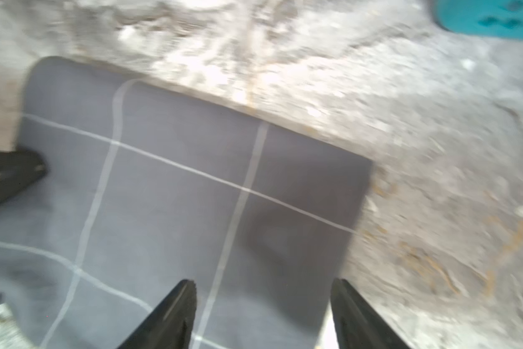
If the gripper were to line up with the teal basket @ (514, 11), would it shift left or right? Pretty sure it's right.
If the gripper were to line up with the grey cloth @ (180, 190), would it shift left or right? Pretty sure it's left.
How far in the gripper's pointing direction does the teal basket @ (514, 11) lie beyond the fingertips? 6.6 centimetres.
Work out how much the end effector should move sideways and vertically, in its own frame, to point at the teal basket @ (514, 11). Go 12.2 centimetres right and 10.7 centimetres up.
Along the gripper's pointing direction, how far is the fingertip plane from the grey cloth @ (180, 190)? About 5.7 centimetres.
